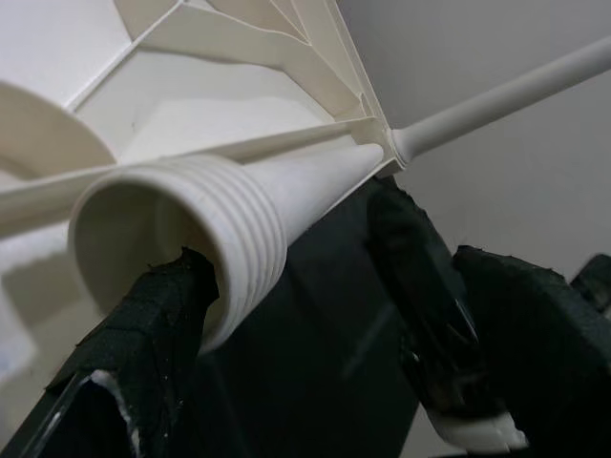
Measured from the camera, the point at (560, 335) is 2.6 inches away.
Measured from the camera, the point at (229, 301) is 3.3 inches away.
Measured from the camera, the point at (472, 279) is 3.8 inches away.
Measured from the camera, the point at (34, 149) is 3.8 inches away.
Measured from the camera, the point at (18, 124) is 3.6 inches away.
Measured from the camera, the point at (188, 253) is 3.3 inches away.
